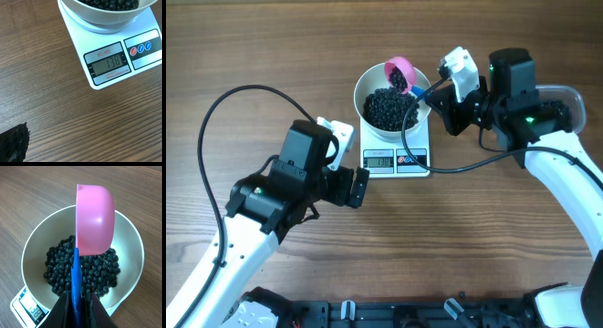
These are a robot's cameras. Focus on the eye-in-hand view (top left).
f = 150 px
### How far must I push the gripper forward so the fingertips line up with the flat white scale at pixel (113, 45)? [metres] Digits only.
0.174

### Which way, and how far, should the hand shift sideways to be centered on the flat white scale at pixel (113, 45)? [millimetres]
22 right

